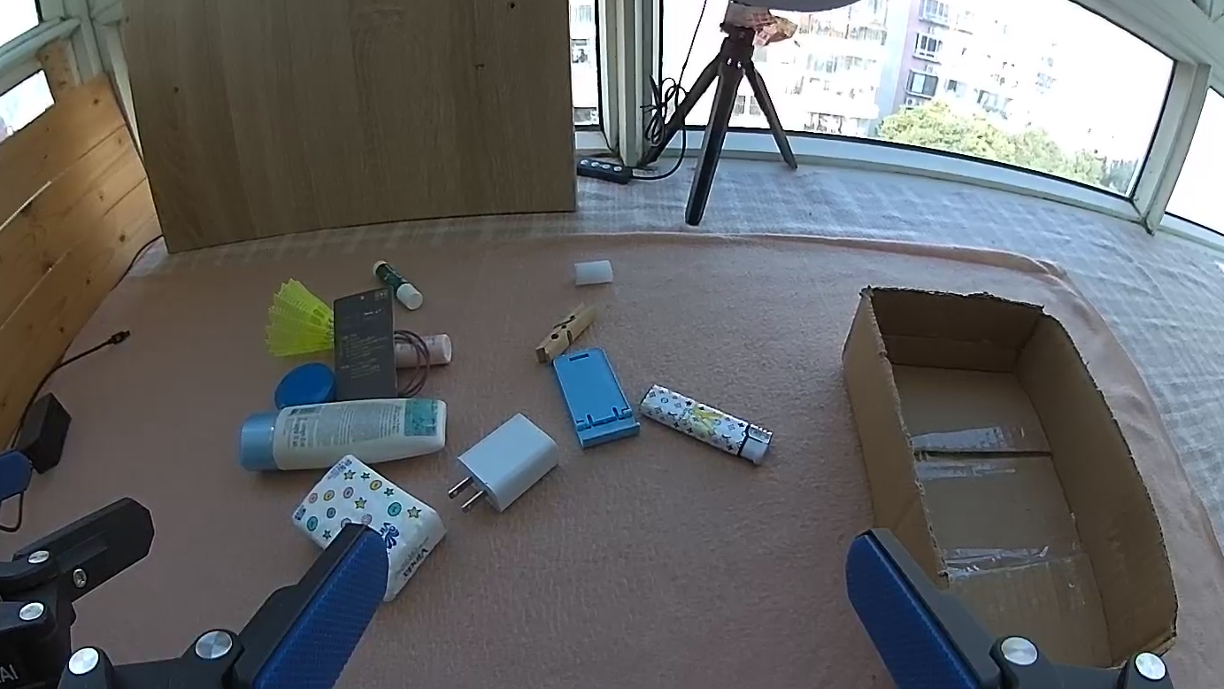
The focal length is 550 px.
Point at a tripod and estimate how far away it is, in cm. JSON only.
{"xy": [732, 63], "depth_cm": 45.3}
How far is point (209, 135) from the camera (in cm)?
44.8
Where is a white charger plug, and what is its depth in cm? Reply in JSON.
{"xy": [515, 454], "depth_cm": 29.4}
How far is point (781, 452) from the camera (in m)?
0.317
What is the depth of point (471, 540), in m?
0.282
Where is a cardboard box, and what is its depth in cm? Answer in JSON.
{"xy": [1002, 470], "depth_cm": 28.9}
